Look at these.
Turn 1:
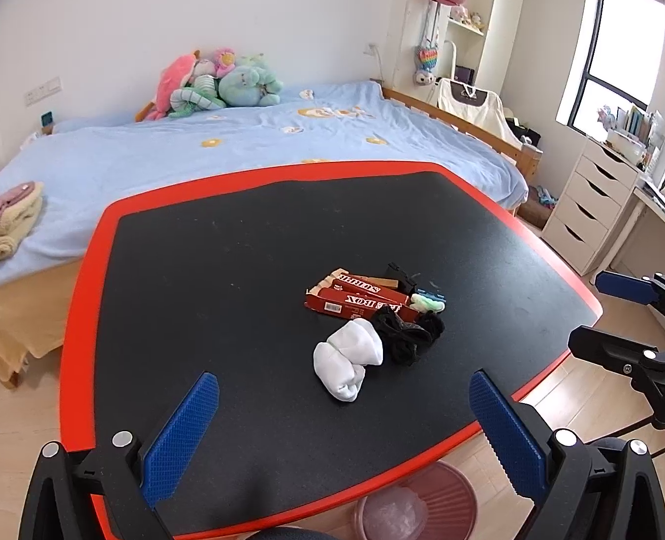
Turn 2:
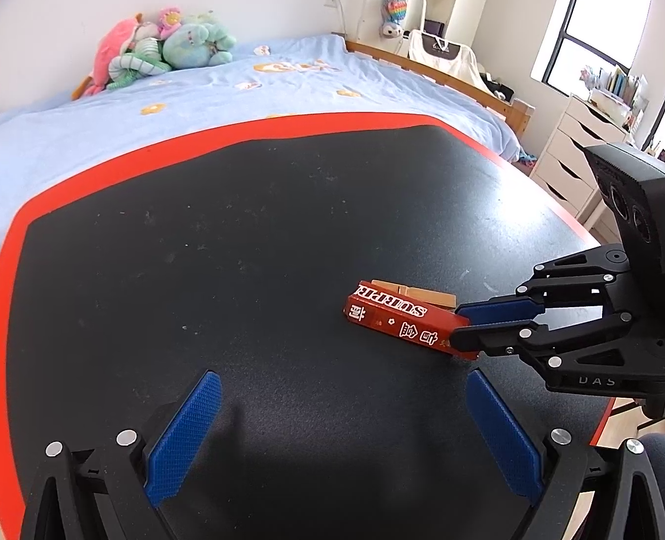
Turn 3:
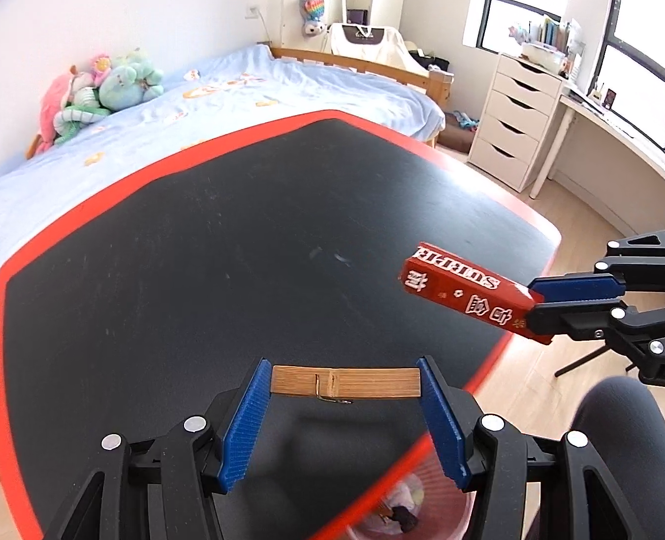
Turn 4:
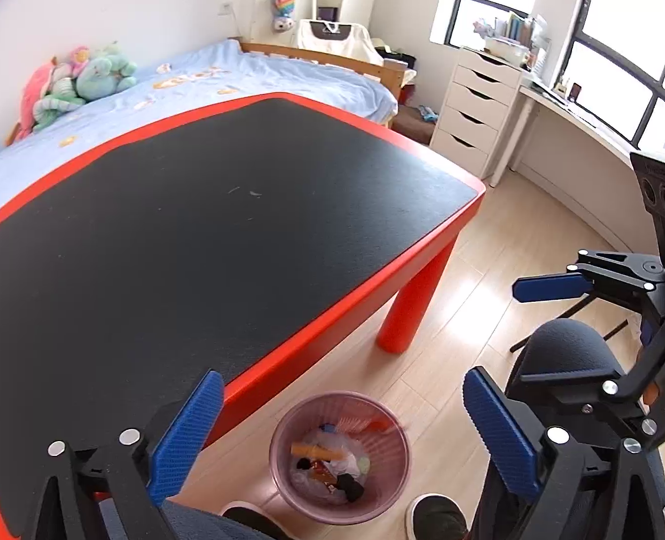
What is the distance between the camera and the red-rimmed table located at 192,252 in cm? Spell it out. twenty-four centimetres
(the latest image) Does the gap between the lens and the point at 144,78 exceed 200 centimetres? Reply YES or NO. NO
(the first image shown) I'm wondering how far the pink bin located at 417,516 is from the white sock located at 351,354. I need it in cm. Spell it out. fifty-three centimetres
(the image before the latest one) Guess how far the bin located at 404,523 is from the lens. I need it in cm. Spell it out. forty-two centimetres
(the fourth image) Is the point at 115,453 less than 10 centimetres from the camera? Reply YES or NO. YES
